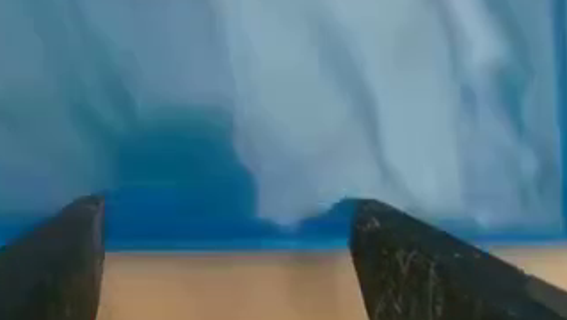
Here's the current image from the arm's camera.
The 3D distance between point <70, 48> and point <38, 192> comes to 31 millimetres.
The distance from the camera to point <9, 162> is 110 millimetres.
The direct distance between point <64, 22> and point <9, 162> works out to 32 millimetres.
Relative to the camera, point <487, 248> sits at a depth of 128 millimetres.
